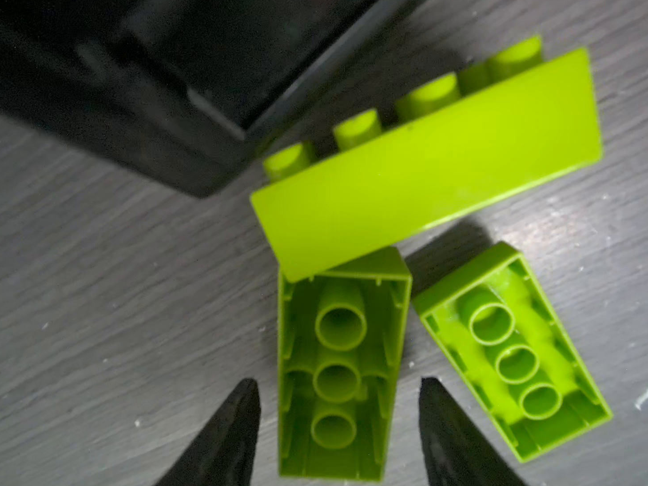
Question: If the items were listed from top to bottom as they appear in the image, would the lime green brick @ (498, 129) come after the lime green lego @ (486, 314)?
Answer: no

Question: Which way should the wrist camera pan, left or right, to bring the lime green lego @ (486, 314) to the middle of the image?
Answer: right

